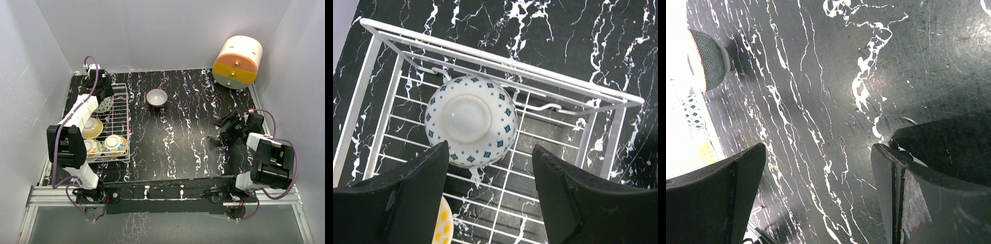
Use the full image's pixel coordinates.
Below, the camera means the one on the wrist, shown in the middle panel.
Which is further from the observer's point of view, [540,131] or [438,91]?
[540,131]

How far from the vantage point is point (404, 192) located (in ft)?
0.249

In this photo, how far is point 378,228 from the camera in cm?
6.2

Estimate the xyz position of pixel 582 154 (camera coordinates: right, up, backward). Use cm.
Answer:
(11.3, -3.9, -24.5)

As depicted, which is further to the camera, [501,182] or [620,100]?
[501,182]

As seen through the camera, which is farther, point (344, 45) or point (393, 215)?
point (344, 45)

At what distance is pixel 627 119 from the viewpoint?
300 mm

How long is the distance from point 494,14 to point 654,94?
275 mm

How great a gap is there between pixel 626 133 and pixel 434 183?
11.88 inches

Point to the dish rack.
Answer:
(500, 63)

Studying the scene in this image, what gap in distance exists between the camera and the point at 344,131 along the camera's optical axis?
19.1 centimetres

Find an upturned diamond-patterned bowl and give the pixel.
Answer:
(468,119)

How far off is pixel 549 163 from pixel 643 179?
0.284m

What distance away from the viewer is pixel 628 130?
29.9 cm

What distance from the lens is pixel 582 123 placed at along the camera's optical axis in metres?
0.300

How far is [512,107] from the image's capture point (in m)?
0.233

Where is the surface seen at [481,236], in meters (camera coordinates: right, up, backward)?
(-0.014, -0.169, -0.295)

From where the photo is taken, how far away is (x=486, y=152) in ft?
0.706

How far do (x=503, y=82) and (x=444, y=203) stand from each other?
0.167 m
